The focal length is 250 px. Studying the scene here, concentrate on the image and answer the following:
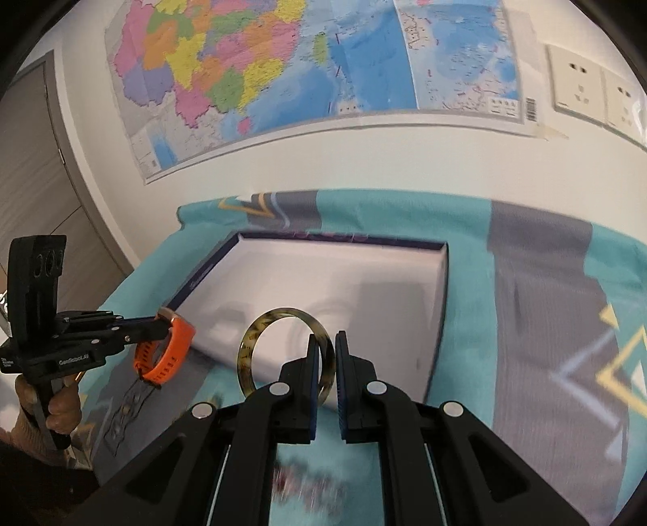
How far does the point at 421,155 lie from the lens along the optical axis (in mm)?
271

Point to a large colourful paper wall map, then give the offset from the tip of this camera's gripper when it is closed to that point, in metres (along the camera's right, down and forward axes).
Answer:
(307, 73), offset (-0.023, -0.313, 0.118)

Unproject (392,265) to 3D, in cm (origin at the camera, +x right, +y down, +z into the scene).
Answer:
(7.6, -1.7, 27.0)

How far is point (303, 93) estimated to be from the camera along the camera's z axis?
0.272 metres

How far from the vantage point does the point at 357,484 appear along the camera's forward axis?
4.89 inches

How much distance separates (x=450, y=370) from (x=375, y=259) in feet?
0.495

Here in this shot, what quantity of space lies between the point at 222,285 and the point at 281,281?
0.091 meters

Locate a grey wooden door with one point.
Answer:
(37, 170)

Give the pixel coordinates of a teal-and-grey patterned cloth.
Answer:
(546, 275)

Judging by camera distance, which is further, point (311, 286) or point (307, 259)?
point (307, 259)

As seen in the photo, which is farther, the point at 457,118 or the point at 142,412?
the point at 457,118

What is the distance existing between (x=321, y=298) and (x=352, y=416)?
0.643 feet

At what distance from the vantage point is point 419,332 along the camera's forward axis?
203mm

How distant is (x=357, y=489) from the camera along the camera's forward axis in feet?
0.398

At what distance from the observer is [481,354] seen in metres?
0.169

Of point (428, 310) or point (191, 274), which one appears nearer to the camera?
point (428, 310)

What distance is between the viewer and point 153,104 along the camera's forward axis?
1.207ft

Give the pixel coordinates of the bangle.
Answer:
(285, 356)

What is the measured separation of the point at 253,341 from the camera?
14.1cm

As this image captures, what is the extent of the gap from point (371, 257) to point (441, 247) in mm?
82

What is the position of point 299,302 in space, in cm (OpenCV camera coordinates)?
(-2.6, 2.4, 26.3)
